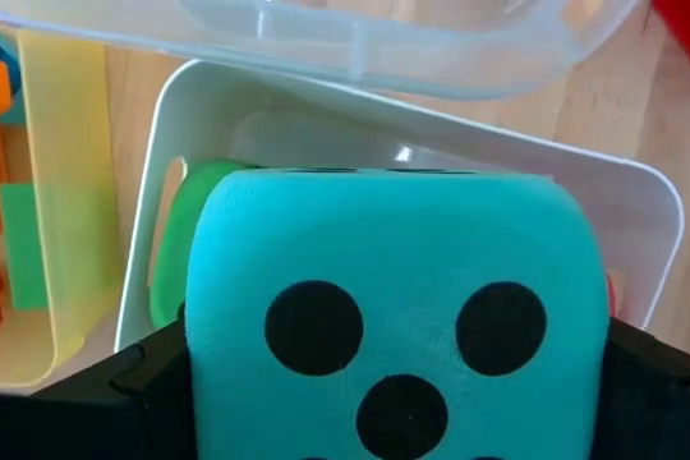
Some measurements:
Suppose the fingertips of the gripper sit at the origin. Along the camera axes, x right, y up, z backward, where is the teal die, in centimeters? [-0.1, 0.5, 4.1]
